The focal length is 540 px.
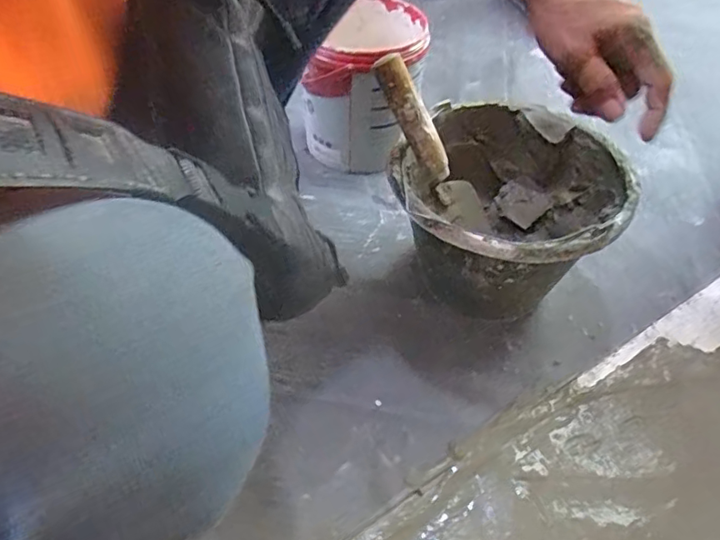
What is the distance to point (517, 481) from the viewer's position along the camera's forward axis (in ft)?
1.722

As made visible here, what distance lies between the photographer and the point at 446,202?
2.078 feet

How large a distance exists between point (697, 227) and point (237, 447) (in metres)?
0.823

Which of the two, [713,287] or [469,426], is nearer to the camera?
[469,426]

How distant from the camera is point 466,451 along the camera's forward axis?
541mm

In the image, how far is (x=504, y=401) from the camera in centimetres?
58.2

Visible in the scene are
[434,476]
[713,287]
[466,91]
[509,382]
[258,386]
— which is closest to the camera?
[258,386]

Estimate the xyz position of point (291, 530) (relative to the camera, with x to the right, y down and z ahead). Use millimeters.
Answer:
(-61, 231, 482)

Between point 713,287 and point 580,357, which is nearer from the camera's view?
point 580,357

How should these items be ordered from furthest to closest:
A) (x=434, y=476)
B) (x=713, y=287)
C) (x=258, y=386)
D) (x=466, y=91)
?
(x=466, y=91)
(x=713, y=287)
(x=434, y=476)
(x=258, y=386)

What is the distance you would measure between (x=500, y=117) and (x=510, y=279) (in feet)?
0.740

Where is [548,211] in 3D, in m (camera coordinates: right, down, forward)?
(0.224, -0.070, 0.644)

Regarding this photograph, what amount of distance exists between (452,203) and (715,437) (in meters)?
0.366

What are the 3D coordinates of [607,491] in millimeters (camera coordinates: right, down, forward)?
(233, 209, 513)

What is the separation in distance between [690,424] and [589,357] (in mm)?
116

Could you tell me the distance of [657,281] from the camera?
2.343 ft

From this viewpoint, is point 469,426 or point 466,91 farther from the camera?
point 466,91

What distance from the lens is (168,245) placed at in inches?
6.97

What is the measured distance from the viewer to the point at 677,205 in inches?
32.72

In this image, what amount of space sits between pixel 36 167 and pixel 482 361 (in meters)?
0.532

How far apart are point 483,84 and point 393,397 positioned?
0.710 metres

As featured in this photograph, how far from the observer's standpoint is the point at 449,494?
51.2cm

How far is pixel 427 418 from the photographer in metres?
0.563
